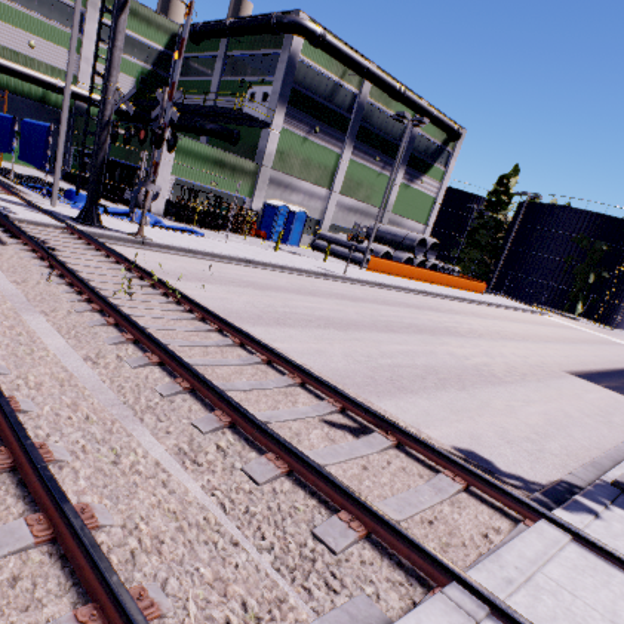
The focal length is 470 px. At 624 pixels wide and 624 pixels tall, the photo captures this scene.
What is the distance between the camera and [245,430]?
5.28 metres

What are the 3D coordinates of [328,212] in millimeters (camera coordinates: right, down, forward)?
(1254, -8371, 42625)

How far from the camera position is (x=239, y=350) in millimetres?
8480

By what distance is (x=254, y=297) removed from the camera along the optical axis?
47.0ft

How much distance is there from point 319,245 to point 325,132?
28.6ft

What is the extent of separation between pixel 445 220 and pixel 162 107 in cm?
6418

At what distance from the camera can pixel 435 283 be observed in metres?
41.3

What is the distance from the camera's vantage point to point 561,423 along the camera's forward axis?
34.7 ft

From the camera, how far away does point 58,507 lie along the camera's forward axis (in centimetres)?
312

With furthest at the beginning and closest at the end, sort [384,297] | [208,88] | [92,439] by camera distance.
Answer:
[208,88], [384,297], [92,439]

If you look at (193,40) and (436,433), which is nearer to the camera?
(436,433)

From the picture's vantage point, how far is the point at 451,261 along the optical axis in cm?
7662

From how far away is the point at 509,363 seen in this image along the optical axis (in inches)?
629

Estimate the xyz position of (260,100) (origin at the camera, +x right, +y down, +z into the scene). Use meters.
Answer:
(-3.99, -15.42, 36.94)

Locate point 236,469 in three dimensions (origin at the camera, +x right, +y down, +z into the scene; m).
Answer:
(-0.78, 1.63, 4.69)

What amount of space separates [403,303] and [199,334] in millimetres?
16757

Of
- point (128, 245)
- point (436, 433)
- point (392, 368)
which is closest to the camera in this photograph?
point (436, 433)

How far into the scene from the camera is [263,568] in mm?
3507

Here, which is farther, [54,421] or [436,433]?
[436,433]

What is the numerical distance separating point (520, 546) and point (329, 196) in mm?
39561

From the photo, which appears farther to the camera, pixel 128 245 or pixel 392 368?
pixel 128 245

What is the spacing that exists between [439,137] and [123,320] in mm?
48496

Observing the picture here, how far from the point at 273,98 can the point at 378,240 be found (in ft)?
50.7
